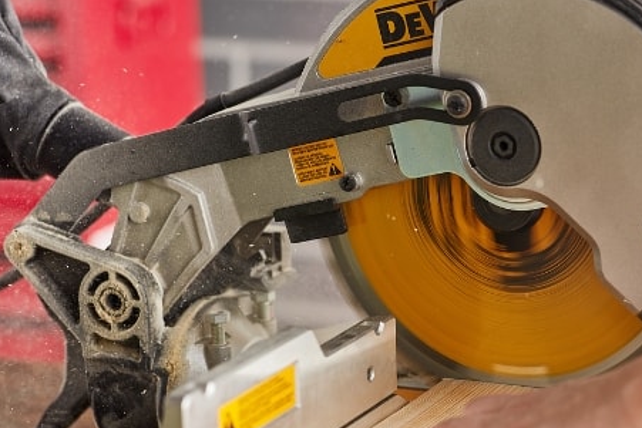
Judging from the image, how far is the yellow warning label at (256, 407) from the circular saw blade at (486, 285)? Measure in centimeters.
25cm
